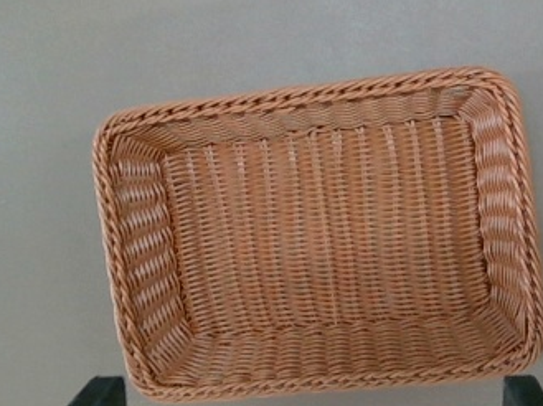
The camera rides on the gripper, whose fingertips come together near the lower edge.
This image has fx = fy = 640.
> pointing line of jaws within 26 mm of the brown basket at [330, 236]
no
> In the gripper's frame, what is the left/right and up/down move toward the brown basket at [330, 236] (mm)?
13 left / 47 down
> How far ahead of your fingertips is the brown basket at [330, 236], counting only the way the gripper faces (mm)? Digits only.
386
